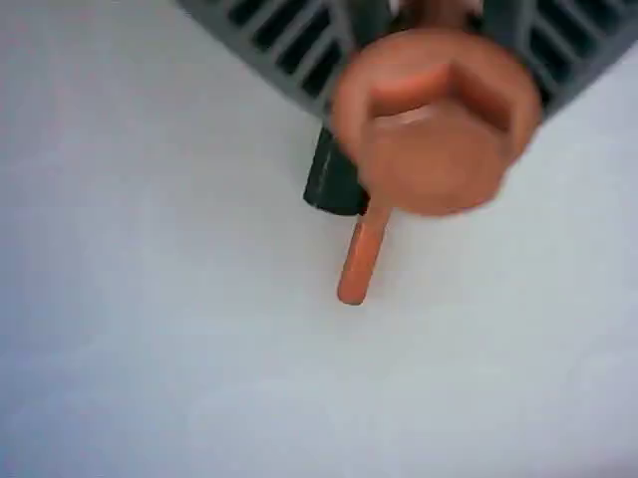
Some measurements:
**Question:** Measured from the camera, is the spot at [260, 92] farther than the spot at [58, 458]?
**Answer:** yes

**Question:** For this image, determine the depth of the spot at [160, 267].
**Answer:** Somewhere near 30.2 cm.

**Question:** What's the straight distance from the spot at [308, 420] over to the spot at [259, 432]?
**Answer:** Looks like 3.1 cm.

**Question:** The spot at [68, 266] is less than 45 cm from camera, true?
**Answer:** yes

**Question:** How far back from the lens is the spot at [22, 416]?
**Answer:** Approximately 27.4 cm.

**Question:** Range to the spot at [259, 432]?
**Answer:** 28.0 cm.

